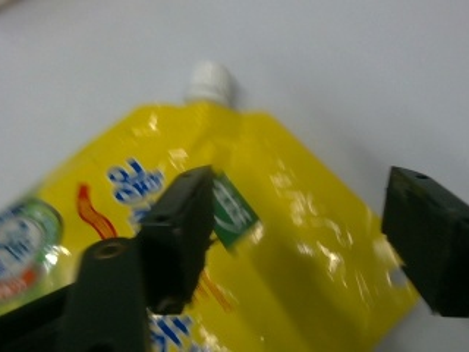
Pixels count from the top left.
Query: Which direction, left or right, must x grow across the image so that the yellow pouch gets a smaller x than the white cap seen at 210,85?
Result: left
Query: Suppose the white cap seen at 210,85 and the yellow pouch switched positions. On which side of the yellow pouch would the white cap seen at 210,85 then be, left or right?
Result: right
